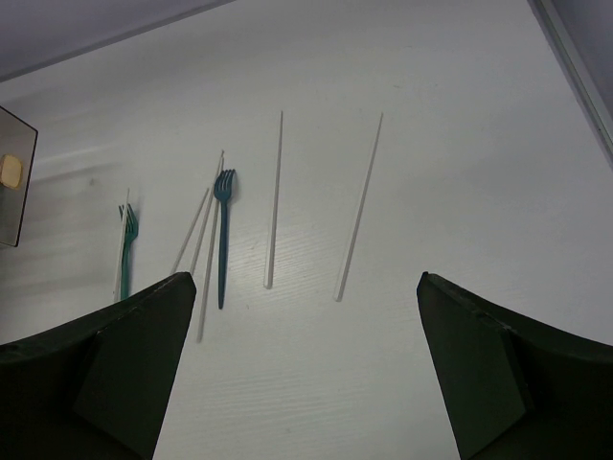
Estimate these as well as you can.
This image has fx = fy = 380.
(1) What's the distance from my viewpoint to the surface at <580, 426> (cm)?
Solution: 6.1 cm
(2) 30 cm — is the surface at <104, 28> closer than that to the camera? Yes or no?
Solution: no
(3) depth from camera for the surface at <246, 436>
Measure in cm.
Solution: 37.8 cm
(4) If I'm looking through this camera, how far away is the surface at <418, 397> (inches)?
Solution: 13.9 in
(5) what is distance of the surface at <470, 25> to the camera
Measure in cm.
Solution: 46.7 cm
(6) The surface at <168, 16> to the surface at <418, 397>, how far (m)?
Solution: 0.671 m
